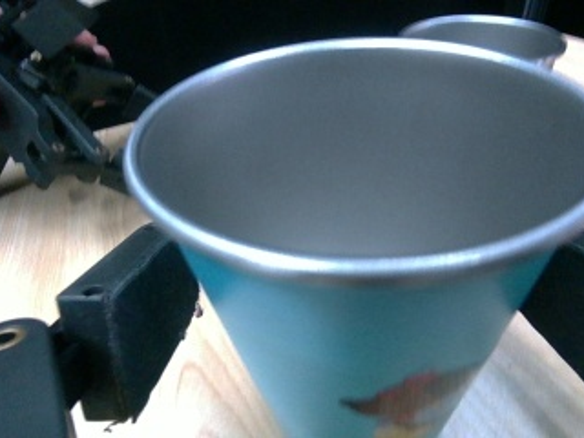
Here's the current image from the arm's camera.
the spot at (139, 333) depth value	7.1 centimeters
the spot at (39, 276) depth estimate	21.5 centimeters
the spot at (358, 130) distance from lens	11.9 centimeters
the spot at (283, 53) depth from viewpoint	10.8 centimeters
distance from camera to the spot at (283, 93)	11.1 centimeters
